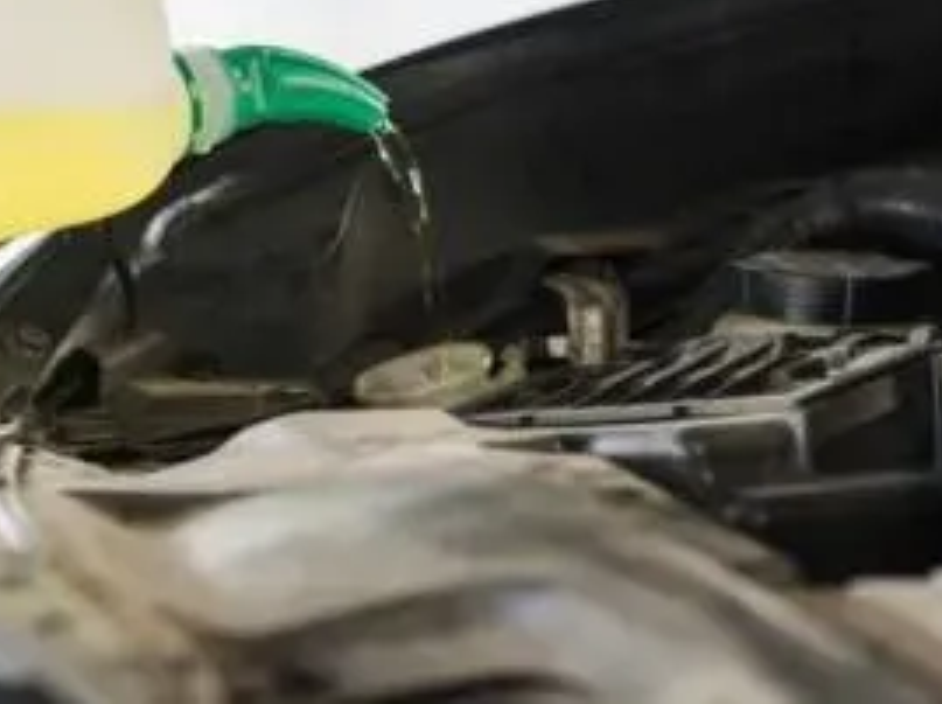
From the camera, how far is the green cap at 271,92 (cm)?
around 138.9 centimeters
